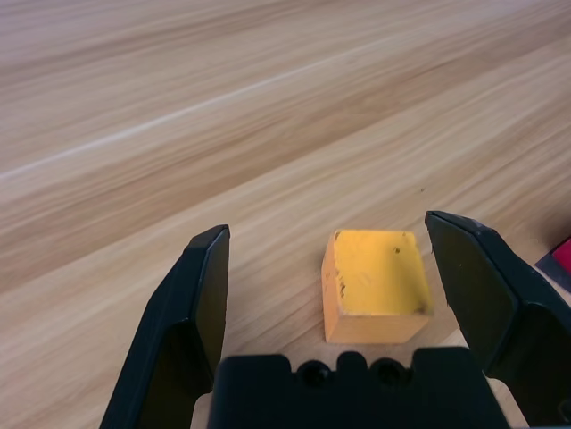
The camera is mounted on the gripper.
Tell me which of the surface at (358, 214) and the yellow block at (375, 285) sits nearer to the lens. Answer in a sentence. Pretty sure it's the yellow block at (375, 285).
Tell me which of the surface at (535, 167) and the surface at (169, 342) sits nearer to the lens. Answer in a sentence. Pretty sure it's the surface at (169, 342).
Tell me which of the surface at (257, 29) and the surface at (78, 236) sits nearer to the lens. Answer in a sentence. Pretty sure it's the surface at (78, 236).
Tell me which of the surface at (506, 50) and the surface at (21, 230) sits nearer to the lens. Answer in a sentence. Pretty sure it's the surface at (21, 230).
